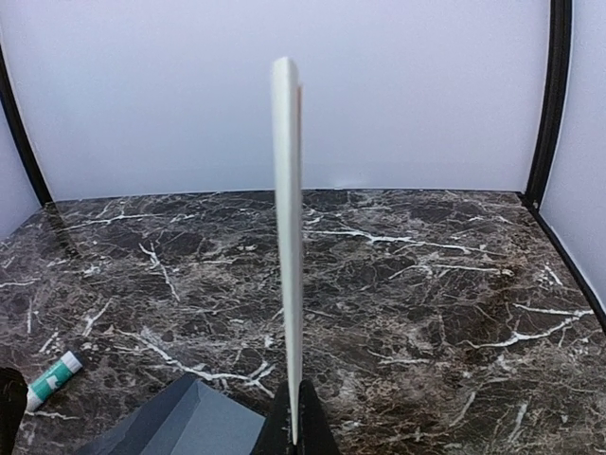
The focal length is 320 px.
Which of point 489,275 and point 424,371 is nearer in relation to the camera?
point 424,371

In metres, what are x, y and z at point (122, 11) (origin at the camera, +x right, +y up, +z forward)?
(-0.323, 0.407, 0.459)

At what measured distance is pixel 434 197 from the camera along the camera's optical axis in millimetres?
513

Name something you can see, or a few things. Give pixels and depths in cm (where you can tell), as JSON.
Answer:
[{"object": "letter", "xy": [286, 238]}, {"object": "small white-and-green glue stick", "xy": [52, 380], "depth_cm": 25.5}, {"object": "envelope", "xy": [181, 427], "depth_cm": 23.1}]

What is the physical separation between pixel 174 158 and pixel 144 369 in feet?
1.457

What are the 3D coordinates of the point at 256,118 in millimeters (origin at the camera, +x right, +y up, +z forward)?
(-68, 193, 551)

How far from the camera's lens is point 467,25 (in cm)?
39.9

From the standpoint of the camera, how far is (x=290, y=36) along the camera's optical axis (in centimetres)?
46.3

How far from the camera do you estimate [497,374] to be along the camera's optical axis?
0.243m

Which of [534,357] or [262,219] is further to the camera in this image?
[262,219]

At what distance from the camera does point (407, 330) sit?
306 millimetres

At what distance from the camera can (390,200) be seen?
518mm

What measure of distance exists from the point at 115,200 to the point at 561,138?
90.7cm

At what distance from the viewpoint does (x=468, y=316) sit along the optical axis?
1.010ft

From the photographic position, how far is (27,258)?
1.604 ft

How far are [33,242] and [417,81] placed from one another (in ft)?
2.654

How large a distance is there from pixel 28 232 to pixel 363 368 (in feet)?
2.478

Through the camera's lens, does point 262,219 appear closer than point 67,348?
No
